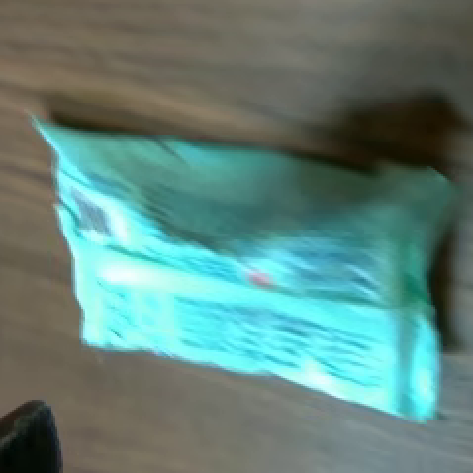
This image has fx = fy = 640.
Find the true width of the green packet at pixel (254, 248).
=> It's about 6 cm across.
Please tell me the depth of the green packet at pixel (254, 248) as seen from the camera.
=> Close to 16 cm.
